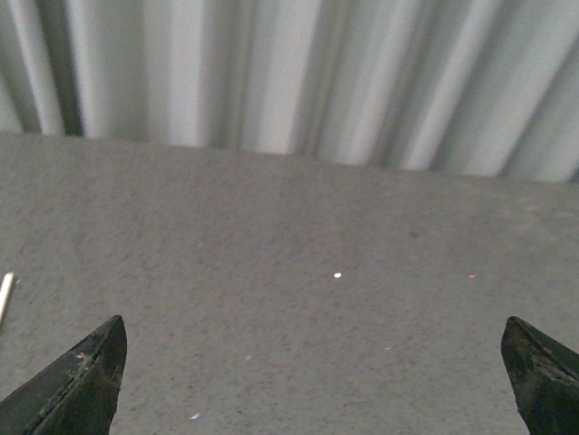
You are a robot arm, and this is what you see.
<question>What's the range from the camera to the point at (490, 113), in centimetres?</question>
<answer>68.0</answer>
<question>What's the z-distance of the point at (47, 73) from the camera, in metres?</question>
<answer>0.568</answer>
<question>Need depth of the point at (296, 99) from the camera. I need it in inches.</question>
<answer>24.6</answer>
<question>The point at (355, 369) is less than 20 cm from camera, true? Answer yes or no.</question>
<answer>no</answer>
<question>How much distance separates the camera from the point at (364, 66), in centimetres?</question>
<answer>62.6</answer>
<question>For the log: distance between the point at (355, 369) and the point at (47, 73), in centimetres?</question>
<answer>51.3</answer>
